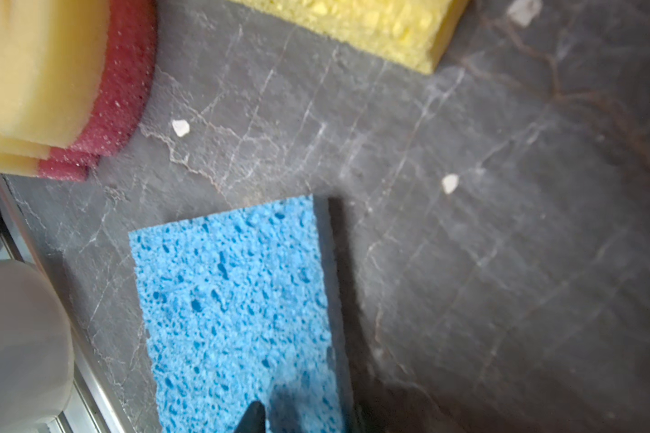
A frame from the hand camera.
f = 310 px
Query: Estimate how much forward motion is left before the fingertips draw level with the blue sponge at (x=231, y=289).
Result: 1.8 cm
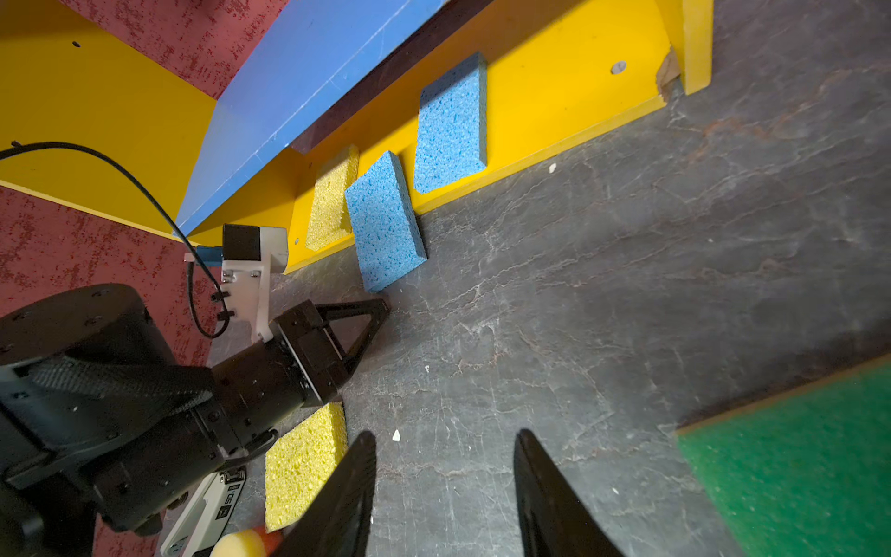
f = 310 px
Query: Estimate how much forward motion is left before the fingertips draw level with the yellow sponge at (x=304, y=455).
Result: 13.6 cm
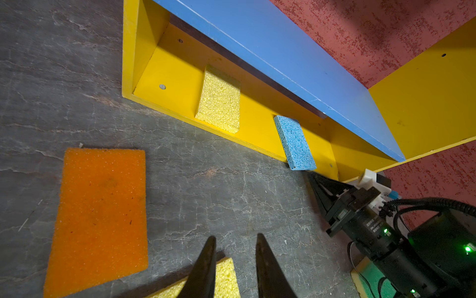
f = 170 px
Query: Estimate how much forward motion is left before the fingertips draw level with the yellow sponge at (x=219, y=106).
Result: 22.5 cm
